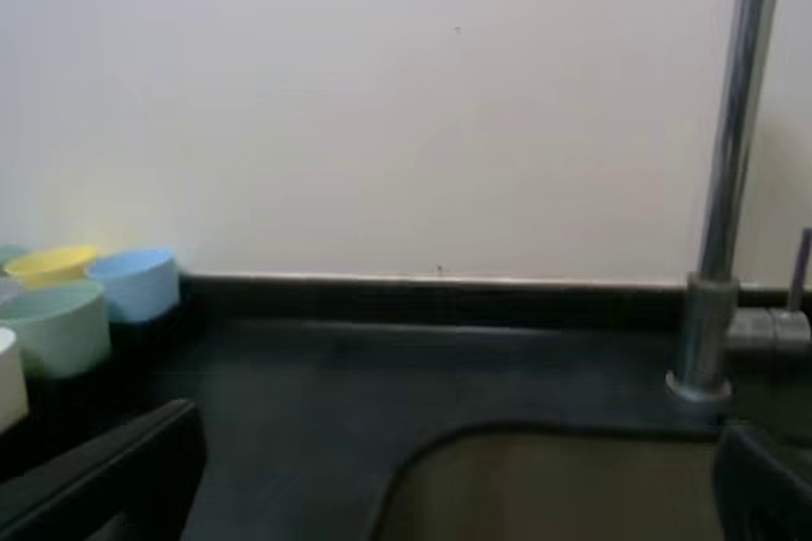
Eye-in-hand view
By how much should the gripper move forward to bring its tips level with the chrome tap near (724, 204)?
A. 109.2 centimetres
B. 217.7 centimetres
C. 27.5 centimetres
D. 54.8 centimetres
C.
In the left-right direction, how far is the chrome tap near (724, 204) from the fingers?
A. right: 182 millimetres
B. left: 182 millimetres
A.
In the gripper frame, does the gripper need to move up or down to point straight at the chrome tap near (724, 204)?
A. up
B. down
B.
